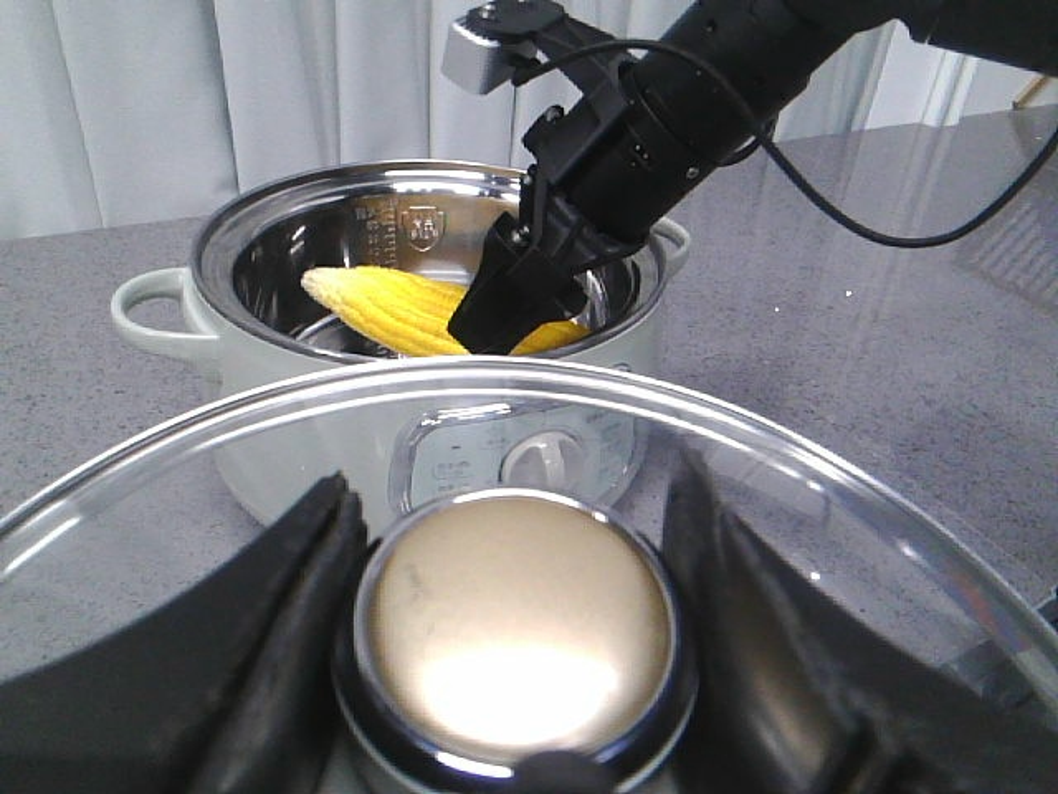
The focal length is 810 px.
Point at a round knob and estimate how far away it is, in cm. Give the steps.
Position in the image: (549, 459)
Opposite edges: (503, 459), (586, 459)
Apparent span = 586 − 503 = 83 px
Real span ≈ 3.6 cm
Depth = focal length × real span ÷ apparent span = 810 × 3.6 ÷ 83 = 35.1 cm
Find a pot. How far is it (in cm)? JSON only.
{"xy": [420, 215], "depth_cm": 51.2}
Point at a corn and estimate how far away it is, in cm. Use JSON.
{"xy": [402, 310], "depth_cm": 42.6}
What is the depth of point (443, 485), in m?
0.331
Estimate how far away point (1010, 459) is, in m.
0.516
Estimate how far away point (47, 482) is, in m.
0.441
